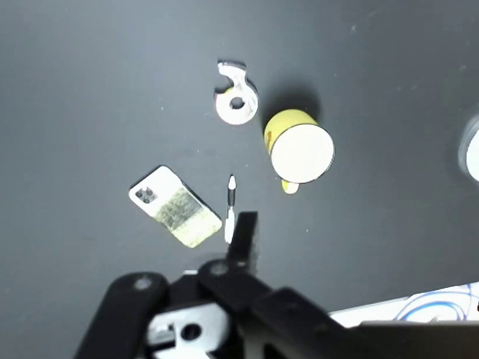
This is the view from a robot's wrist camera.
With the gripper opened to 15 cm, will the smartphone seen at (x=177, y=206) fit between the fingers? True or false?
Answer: True.
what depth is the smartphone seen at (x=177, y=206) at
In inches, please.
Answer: 27.2
